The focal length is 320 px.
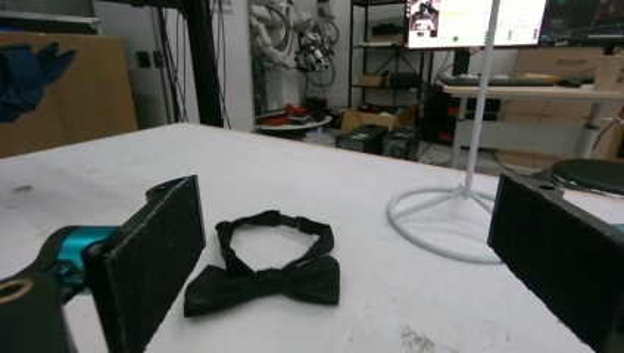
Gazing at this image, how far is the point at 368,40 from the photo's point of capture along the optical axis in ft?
10.604

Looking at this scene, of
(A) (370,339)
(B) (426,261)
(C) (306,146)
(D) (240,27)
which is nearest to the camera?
(A) (370,339)

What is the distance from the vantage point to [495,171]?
7.209ft

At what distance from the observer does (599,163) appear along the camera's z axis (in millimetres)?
1069

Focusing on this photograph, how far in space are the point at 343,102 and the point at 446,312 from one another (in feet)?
11.436

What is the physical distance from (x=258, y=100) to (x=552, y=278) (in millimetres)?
3184

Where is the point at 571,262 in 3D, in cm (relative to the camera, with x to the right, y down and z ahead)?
(5.5, 1.9, 6.8)

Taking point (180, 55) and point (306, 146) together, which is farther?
point (180, 55)

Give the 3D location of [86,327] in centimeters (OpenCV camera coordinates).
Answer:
(-13.4, 9.0, 18.8)

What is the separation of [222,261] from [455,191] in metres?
0.229

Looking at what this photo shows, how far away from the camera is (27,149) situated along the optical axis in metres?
1.559

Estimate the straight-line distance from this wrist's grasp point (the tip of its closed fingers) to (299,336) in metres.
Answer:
0.111

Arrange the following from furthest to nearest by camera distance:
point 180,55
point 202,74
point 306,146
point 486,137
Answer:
1. point 486,137
2. point 180,55
3. point 202,74
4. point 306,146

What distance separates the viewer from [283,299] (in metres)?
0.208

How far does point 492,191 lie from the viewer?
0.358 metres

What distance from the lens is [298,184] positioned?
1.270 ft

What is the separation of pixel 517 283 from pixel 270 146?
0.406 meters

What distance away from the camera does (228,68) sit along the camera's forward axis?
7.897ft

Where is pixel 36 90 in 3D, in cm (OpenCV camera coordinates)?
(-22.5, -6.9, 25.8)

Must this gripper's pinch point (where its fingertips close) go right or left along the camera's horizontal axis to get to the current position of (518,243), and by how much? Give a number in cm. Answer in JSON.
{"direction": "right", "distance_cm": 4.6}

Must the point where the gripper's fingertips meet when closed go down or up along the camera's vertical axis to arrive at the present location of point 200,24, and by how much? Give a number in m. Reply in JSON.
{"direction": "up", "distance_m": 0.656}

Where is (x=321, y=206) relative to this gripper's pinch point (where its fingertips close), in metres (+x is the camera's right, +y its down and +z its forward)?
(0.001, 0.025, 0.219)

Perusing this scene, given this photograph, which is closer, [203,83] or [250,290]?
[250,290]

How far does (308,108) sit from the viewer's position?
330.7 centimetres

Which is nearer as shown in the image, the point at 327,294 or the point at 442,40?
the point at 327,294

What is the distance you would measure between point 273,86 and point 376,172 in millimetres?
2905

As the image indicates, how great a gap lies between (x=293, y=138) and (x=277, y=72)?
2.145ft
